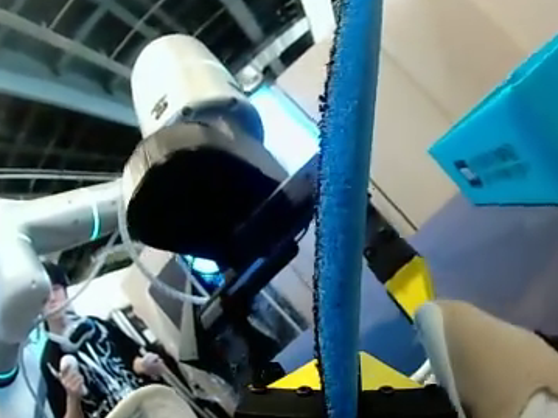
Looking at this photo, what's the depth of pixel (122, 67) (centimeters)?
Roughly 455 cm.
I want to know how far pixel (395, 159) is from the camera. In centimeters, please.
Maybe 186 cm.
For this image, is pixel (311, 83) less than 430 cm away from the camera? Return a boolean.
true
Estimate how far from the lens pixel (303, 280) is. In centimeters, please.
Maybe 209 cm.
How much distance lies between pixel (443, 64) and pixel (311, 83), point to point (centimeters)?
It comes to 85 cm.
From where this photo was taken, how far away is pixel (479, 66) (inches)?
It's about 65 in away.
